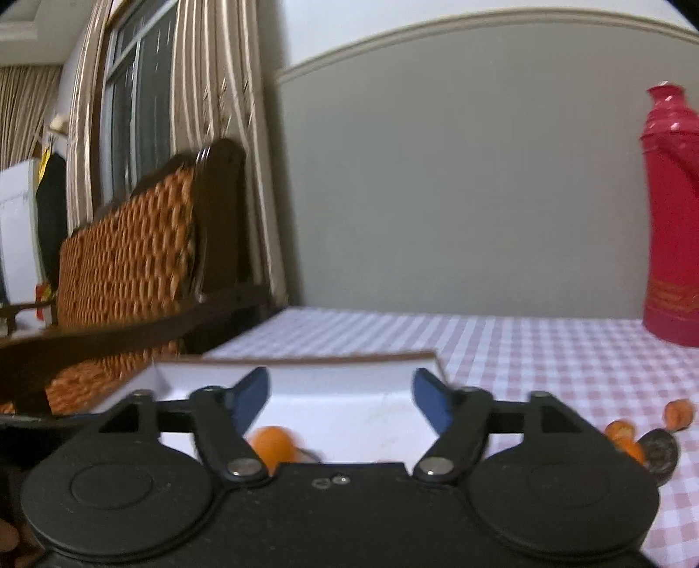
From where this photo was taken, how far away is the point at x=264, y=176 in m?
0.644
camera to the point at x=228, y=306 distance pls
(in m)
0.573
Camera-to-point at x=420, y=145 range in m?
0.512
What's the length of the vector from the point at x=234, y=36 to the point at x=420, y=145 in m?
0.552
